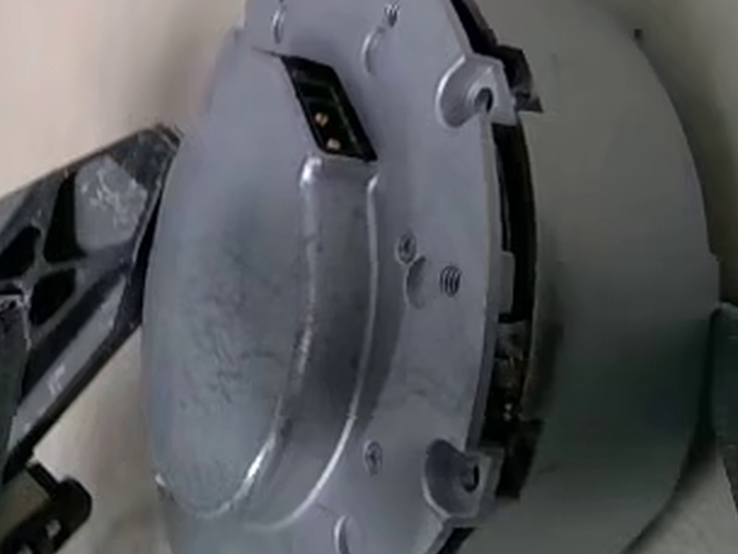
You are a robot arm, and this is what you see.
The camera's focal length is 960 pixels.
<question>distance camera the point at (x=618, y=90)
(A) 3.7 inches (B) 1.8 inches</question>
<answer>A</answer>
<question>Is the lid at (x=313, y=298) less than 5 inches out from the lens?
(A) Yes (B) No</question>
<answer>A</answer>
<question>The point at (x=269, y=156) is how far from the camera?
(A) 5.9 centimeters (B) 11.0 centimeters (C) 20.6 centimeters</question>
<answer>B</answer>
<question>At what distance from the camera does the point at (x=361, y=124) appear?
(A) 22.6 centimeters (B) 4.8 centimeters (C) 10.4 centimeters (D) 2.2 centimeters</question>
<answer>C</answer>
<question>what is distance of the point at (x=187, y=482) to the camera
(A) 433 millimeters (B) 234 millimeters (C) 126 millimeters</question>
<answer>C</answer>
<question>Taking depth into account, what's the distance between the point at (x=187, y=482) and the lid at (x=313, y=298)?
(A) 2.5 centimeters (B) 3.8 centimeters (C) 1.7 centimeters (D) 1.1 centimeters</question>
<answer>B</answer>
